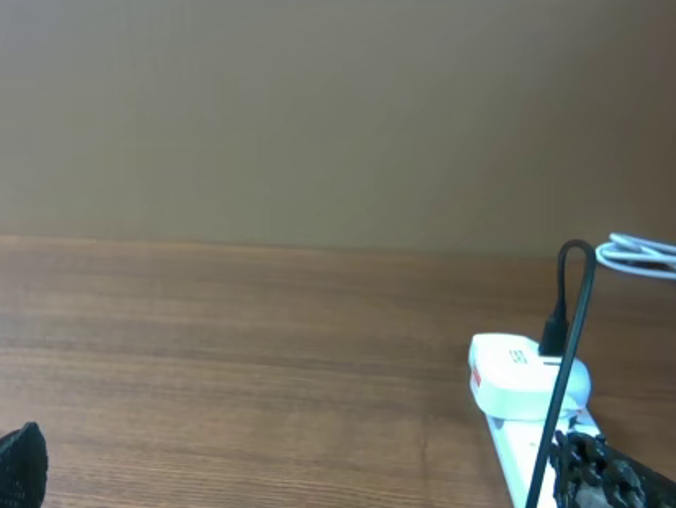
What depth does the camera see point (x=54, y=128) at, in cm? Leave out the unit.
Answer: 58.2
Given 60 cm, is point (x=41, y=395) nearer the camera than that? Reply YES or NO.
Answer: YES
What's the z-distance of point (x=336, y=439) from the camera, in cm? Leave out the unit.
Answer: 35.4
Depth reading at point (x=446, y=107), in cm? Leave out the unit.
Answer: 57.8
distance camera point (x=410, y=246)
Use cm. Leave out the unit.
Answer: 64.6
